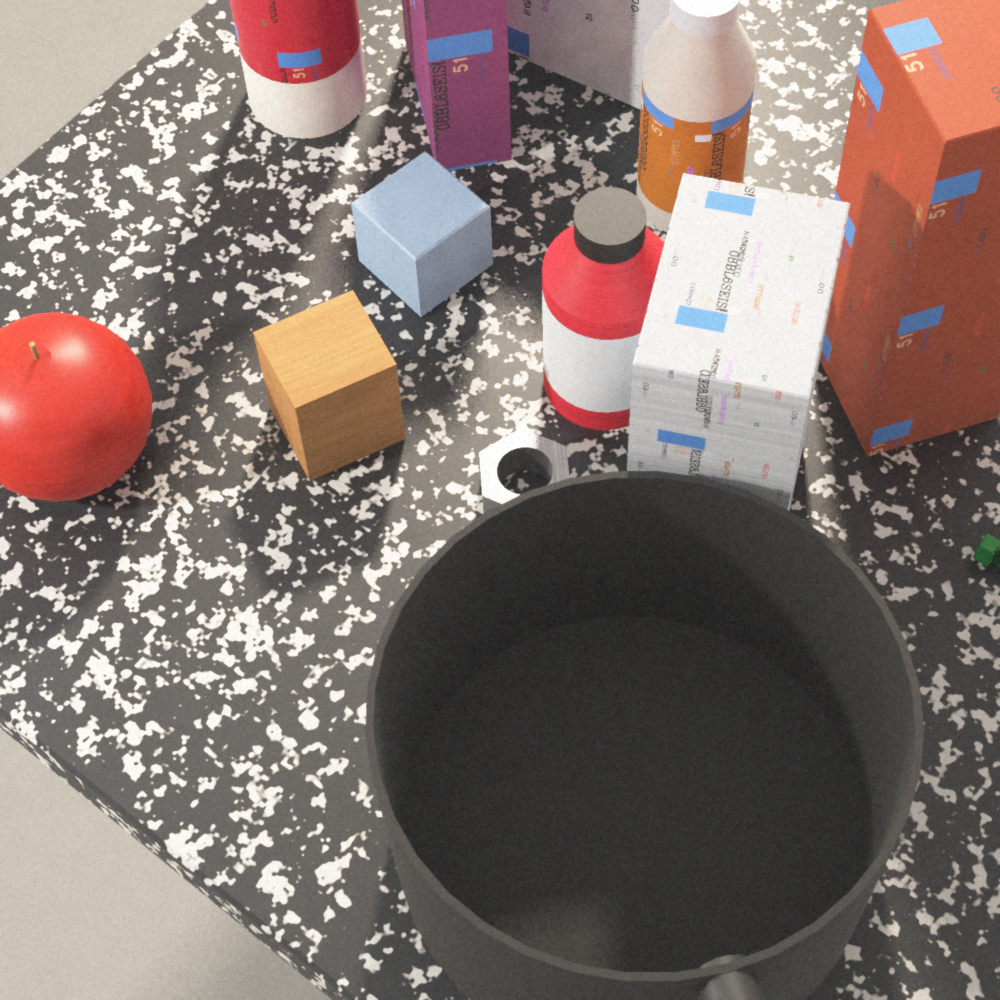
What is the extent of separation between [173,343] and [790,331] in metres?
0.338

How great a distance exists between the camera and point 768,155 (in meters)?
1.012

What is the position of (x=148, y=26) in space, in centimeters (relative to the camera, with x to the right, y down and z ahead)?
(-33.8, -45.5, 197.5)

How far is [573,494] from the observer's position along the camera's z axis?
31.18 inches

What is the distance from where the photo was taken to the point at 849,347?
903 mm

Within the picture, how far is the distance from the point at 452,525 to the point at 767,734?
0.551 feet

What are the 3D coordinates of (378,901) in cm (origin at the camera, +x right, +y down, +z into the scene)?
(-4.9, 16.1, 82.4)

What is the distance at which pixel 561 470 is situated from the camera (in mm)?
899

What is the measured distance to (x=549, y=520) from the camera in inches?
31.59

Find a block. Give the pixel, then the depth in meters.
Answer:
(331, 384), 0.877 meters

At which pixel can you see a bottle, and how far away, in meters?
(694,102), 0.906 meters

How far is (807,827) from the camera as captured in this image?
831 mm

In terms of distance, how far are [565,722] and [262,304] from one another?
26.0cm

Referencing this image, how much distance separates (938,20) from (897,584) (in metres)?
0.249

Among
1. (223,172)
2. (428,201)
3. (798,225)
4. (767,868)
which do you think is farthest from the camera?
(223,172)

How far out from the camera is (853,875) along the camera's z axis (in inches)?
32.28

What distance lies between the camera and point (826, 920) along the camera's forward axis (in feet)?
2.285

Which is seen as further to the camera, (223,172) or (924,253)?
(223,172)

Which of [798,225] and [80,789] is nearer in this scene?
[798,225]
